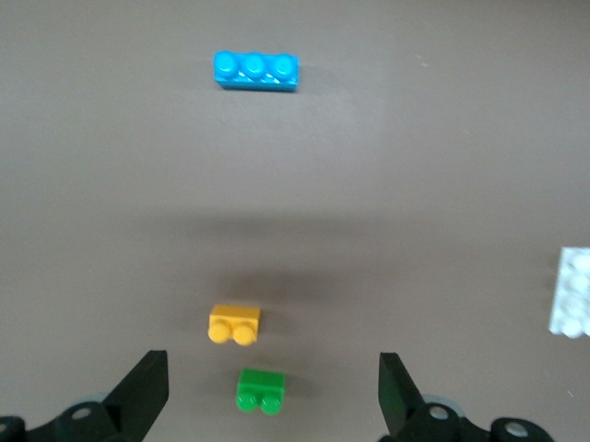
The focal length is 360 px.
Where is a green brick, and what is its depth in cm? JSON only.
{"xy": [261, 389], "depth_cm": 48.1}
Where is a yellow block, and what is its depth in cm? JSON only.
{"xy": [230, 321], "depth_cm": 46.2}
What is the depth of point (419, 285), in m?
0.502
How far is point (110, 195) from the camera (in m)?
0.466
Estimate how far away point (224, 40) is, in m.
0.434
